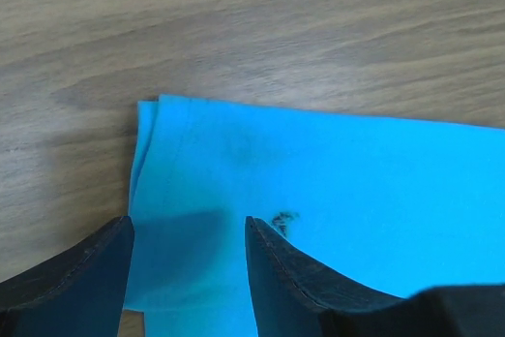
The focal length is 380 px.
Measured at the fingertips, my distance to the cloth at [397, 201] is 0.107 meters.
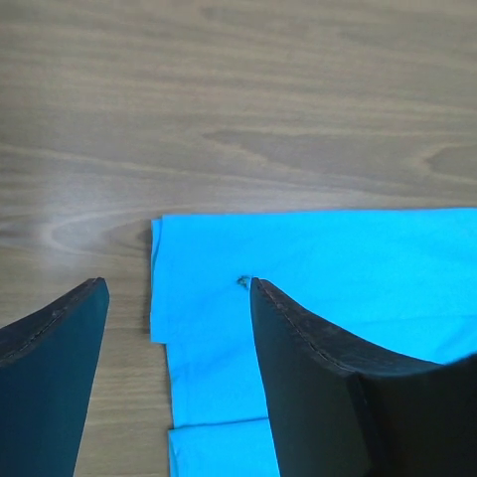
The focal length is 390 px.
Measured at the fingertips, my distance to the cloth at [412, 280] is 0.248 meters.
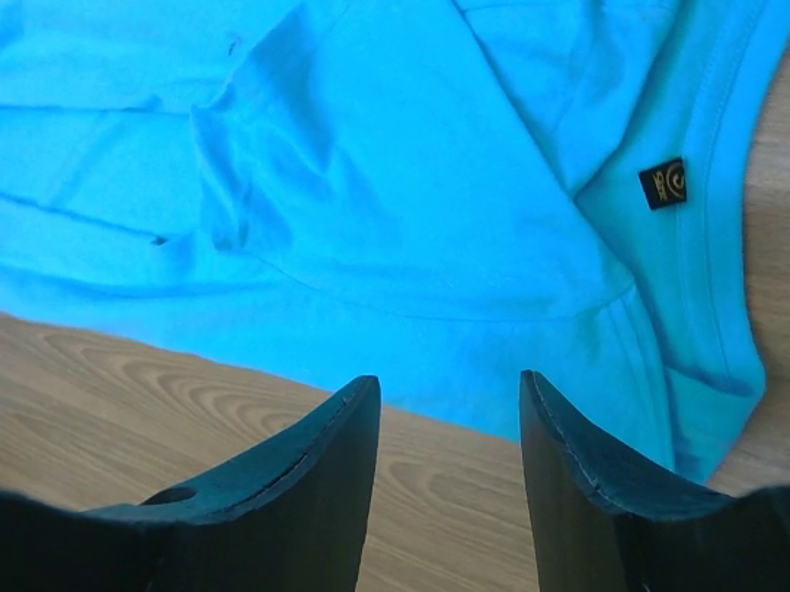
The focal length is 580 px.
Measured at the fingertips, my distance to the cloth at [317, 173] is 0.171 meters.
